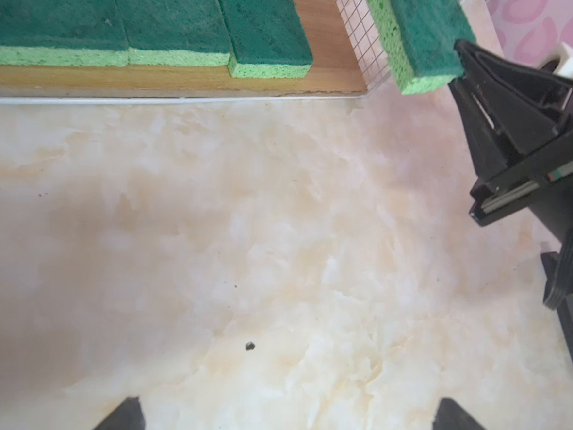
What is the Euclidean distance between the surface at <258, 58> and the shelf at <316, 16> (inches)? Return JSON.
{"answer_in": 4.5}

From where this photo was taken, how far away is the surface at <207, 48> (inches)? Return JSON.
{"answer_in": 9.0}

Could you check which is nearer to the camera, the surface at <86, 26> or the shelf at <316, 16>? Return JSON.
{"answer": "surface at <86, 26>"}

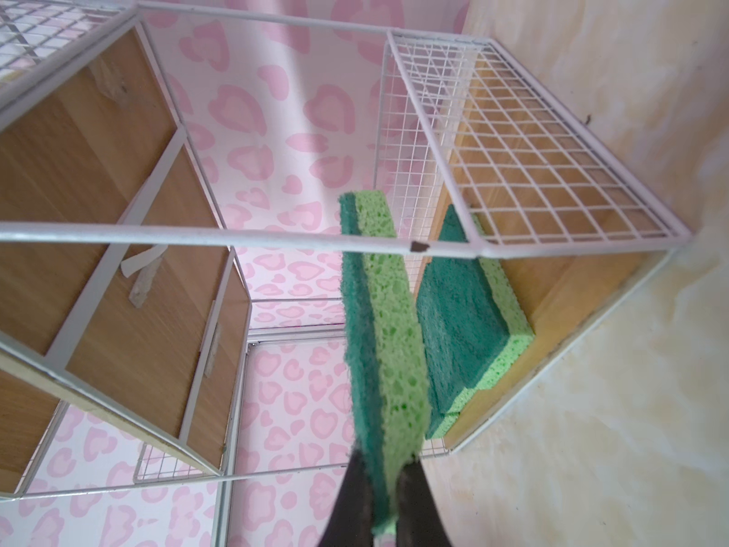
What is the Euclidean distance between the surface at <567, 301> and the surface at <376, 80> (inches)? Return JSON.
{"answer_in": 12.4}

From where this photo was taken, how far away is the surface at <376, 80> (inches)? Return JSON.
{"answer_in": 13.8}

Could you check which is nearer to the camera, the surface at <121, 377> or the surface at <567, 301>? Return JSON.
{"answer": "surface at <567, 301>"}

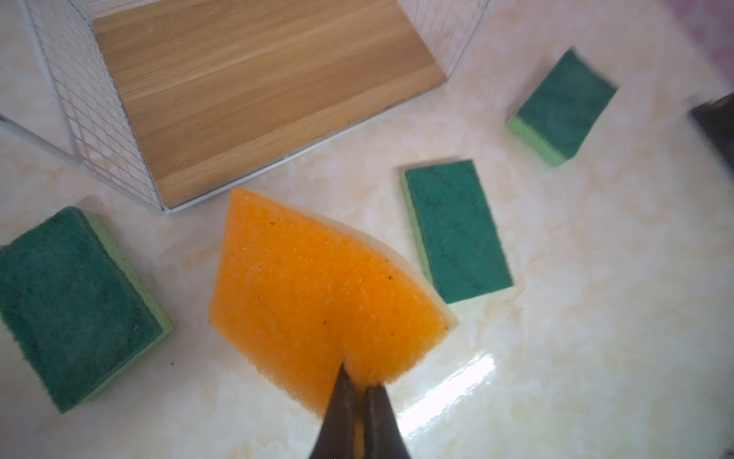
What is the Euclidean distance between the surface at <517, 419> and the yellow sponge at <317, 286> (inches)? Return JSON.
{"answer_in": 9.1}

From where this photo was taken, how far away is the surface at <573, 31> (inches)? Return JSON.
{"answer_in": 12.9}

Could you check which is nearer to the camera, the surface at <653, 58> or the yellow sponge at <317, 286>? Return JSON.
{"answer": "yellow sponge at <317, 286>"}

